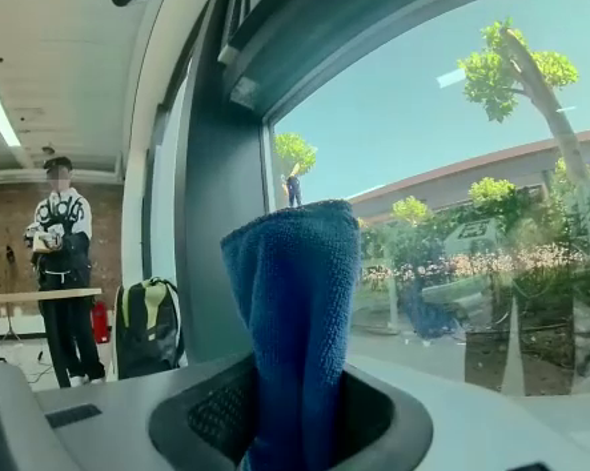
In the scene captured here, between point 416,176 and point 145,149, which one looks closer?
point 416,176

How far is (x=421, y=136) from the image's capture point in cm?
17.2

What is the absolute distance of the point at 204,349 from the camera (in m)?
0.187

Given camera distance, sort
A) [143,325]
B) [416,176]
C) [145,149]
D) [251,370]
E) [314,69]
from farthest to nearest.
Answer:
[145,149] > [143,325] > [314,69] > [416,176] > [251,370]

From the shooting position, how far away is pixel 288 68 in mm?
253

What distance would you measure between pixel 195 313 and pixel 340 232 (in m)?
0.187

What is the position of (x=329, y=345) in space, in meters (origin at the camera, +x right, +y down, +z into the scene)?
(0.013, 0.040, 0.066)

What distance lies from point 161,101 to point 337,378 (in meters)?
2.771

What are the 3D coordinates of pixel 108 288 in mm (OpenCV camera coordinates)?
(-3107, 804, 2555)

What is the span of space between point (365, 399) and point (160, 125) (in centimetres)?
275.0

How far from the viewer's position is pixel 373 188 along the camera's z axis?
8.20 inches

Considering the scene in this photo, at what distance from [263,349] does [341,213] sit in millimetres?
66

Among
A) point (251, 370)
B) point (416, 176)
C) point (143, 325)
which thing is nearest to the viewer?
point (251, 370)

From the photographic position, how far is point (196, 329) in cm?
18.7

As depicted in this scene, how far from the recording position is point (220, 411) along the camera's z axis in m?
0.056

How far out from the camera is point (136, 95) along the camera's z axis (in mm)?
1611

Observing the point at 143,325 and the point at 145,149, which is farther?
the point at 145,149

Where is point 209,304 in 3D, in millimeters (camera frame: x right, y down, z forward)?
(-95, 75, 204)

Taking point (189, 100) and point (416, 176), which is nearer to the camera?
point (416, 176)

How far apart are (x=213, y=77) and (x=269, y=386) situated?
0.392 meters

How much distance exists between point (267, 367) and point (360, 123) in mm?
257

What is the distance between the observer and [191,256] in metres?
0.203

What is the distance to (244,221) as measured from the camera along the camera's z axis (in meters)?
0.260
